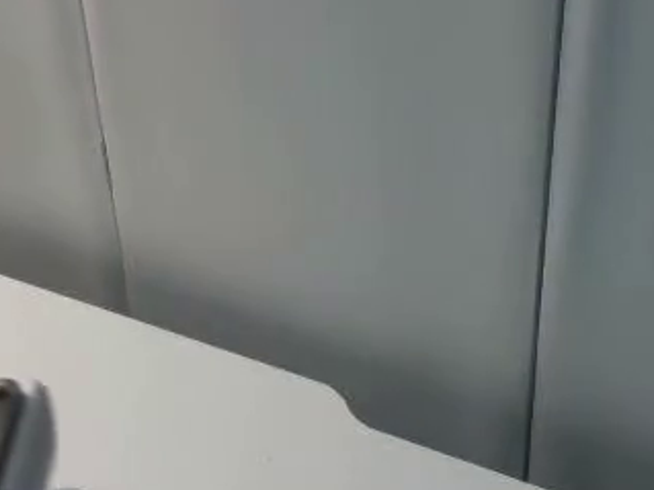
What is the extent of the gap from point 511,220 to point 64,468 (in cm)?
35.9

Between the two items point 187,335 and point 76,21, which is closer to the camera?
point 76,21

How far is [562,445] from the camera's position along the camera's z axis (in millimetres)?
906

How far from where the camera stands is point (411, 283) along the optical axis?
91.4 cm

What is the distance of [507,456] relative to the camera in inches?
37.12

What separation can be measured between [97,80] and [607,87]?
417 mm

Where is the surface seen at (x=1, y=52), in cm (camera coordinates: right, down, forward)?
(-26.3, -15.5, 102.9)

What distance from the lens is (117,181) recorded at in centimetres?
103.0

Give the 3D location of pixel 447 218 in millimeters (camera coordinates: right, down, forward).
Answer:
(84, -18, 864)

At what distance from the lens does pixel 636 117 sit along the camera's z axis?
2.452ft

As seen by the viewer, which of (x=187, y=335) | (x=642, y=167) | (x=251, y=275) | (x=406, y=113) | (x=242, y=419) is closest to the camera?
(x=642, y=167)

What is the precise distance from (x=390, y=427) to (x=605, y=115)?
0.350 metres

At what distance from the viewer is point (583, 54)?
0.746 meters

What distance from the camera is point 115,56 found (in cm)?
96.1

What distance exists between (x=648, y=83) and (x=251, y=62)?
0.952 feet

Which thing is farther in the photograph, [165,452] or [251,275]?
[251,275]

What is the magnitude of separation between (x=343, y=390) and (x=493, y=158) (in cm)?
27.4

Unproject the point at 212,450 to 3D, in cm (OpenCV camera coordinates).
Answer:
(-8.3, 14.9, 90.0)

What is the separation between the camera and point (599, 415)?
87.5 centimetres

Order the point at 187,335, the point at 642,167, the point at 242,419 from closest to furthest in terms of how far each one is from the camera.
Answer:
1. the point at 642,167
2. the point at 242,419
3. the point at 187,335

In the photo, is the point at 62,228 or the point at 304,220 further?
the point at 62,228

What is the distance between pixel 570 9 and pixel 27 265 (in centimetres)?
61.0

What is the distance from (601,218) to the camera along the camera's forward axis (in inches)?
31.30
